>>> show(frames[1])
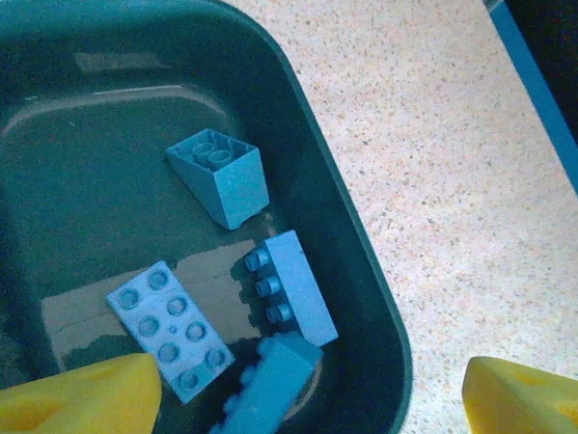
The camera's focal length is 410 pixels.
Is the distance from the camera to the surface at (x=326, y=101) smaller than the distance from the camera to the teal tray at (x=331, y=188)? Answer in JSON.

{"result": false}

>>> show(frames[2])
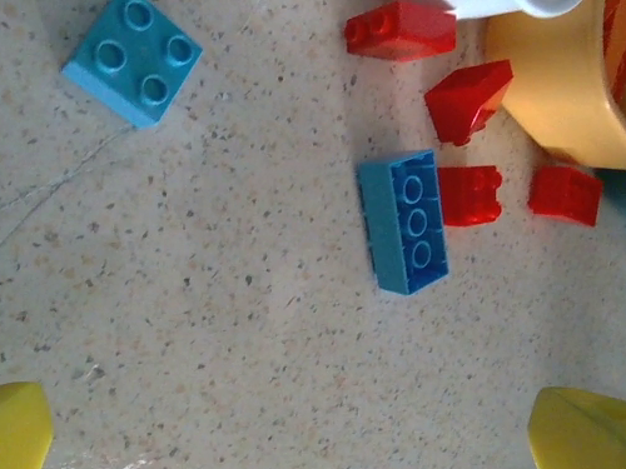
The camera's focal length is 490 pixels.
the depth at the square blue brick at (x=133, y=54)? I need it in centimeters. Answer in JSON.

{"result_cm": 14.7}

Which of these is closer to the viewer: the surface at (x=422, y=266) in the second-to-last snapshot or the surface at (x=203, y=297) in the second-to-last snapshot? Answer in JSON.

{"result": "surface at (x=203, y=297) in the second-to-last snapshot"}

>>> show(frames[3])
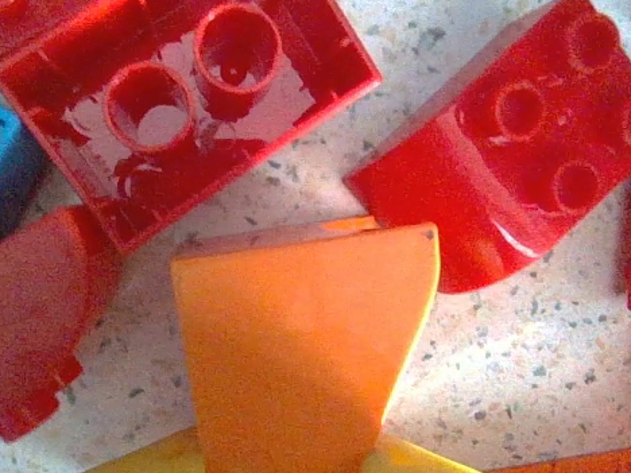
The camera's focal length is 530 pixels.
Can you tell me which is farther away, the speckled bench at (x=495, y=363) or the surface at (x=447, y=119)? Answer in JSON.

{"result": "speckled bench at (x=495, y=363)"}

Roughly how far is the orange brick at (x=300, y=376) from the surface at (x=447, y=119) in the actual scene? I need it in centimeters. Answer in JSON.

{"result_cm": 4.9}

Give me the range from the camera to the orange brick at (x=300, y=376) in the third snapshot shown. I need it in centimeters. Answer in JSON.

{"result_cm": 7.5}

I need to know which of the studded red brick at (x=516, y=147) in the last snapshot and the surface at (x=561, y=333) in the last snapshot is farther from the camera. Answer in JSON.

{"result": "surface at (x=561, y=333) in the last snapshot"}

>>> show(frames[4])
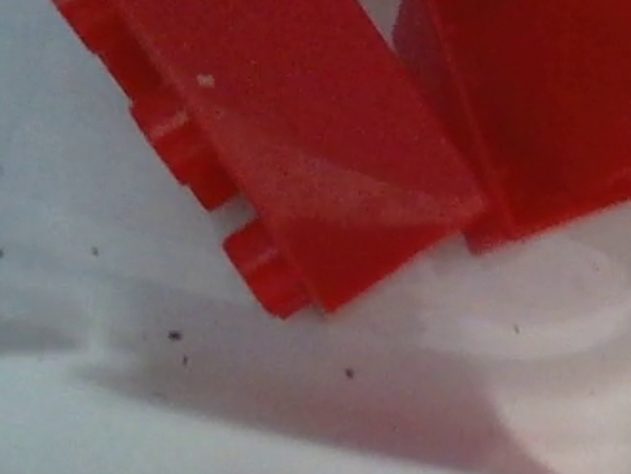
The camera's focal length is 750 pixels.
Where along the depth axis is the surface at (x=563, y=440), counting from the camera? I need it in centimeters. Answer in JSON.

{"result_cm": 9.9}

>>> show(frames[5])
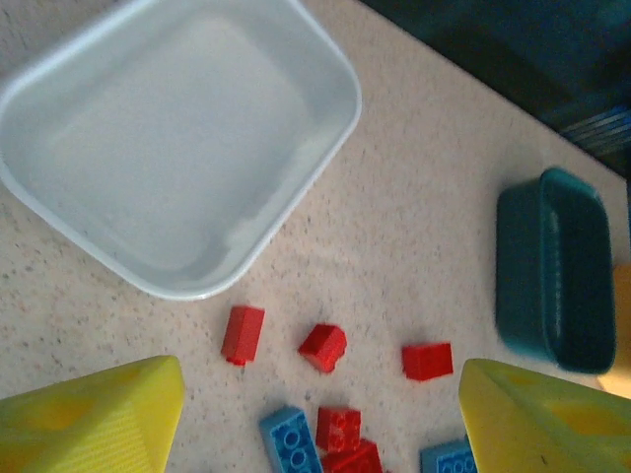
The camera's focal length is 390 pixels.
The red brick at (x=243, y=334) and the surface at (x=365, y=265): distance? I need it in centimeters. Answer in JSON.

{"result_cm": 14.9}

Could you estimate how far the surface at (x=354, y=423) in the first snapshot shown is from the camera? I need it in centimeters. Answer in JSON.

{"result_cm": 19.5}

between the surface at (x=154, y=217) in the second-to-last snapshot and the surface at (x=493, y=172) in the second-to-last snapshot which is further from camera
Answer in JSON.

{"result": "surface at (x=154, y=217) in the second-to-last snapshot"}

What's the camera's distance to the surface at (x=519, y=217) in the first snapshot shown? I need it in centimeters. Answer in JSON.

{"result_cm": 36.1}

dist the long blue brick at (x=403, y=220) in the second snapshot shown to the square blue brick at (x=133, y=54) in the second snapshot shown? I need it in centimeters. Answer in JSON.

{"result_cm": 13.7}

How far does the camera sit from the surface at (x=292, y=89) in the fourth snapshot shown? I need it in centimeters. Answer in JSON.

{"result_cm": 7.2}

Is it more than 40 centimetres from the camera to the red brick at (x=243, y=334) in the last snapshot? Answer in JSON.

{"result": false}

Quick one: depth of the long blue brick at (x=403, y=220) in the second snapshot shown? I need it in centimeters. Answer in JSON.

{"result_cm": 22.9}

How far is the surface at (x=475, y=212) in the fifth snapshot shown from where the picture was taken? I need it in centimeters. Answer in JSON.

{"result_cm": 48.0}

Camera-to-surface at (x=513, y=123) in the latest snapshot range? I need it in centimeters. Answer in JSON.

{"result_cm": 55.8}

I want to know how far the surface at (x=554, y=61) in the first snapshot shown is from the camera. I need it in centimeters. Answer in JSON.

{"result_cm": 45.9}

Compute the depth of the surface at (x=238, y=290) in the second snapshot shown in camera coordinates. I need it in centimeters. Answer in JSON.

{"result_cm": 20.1}

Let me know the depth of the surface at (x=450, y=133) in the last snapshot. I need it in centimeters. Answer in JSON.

{"result_cm": 47.8}

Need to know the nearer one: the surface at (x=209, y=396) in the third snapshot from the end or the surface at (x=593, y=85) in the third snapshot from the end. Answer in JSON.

{"result": "surface at (x=209, y=396) in the third snapshot from the end"}

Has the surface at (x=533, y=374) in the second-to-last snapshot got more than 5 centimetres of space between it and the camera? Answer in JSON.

{"result": true}

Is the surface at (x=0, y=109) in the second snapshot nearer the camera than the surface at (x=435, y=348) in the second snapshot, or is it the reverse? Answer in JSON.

{"result": "surface at (x=0, y=109) in the second snapshot"}

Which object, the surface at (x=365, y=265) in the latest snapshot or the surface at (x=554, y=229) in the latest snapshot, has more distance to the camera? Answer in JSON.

{"result": "surface at (x=554, y=229) in the latest snapshot"}

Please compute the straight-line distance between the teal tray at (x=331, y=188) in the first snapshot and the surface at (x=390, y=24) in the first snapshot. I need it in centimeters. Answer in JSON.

{"result_cm": 24.1}

